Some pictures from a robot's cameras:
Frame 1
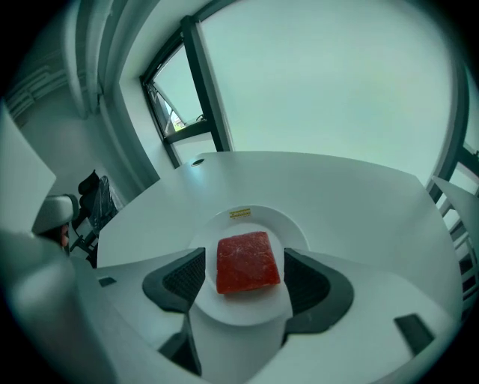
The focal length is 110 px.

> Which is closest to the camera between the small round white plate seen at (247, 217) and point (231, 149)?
The nearer one is the small round white plate seen at (247, 217).
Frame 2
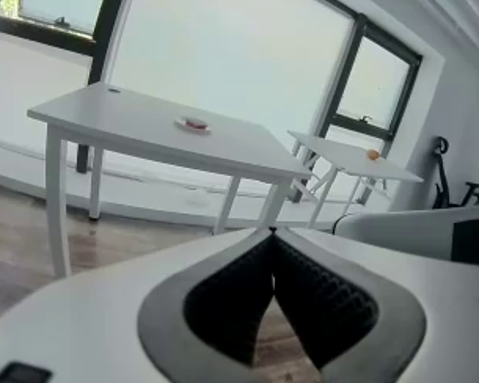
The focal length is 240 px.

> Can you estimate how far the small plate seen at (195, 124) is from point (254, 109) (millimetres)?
Straight line: 846mm.
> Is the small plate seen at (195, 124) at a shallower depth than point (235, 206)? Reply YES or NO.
YES
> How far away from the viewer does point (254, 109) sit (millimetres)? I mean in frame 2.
It's 1566mm away.
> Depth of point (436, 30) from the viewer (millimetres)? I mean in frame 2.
It's 1208mm away.
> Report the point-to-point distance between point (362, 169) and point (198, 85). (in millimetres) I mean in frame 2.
That's roughly 1093mm.
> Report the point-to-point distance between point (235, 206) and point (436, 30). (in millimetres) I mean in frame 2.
Roughly 2163mm.
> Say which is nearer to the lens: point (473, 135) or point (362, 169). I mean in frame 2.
I'd say point (362, 169).
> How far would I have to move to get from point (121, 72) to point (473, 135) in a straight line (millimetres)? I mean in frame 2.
Somewhere around 3396mm.
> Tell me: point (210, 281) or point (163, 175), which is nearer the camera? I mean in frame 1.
Pretty sure it's point (210, 281).
